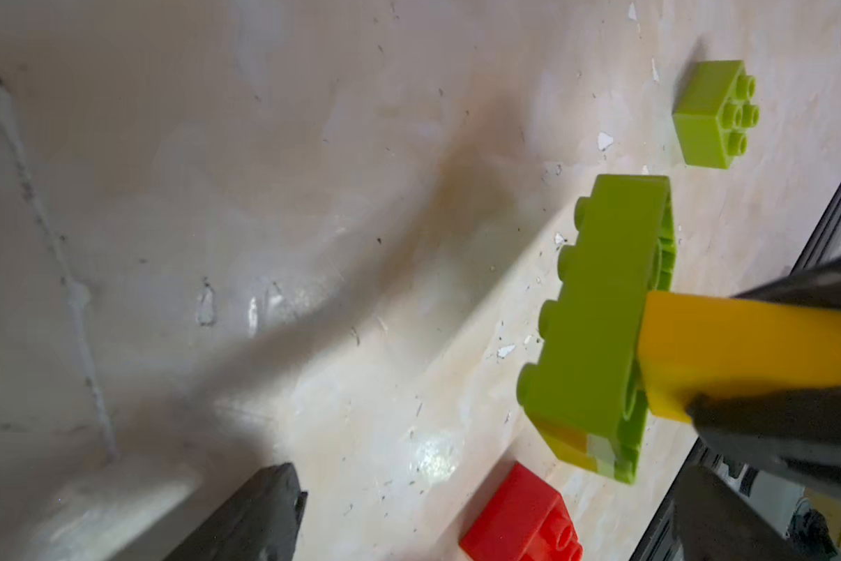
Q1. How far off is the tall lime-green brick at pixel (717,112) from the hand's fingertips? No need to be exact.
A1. 168mm.

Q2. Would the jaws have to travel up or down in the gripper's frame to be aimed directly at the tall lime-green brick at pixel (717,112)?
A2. Up.

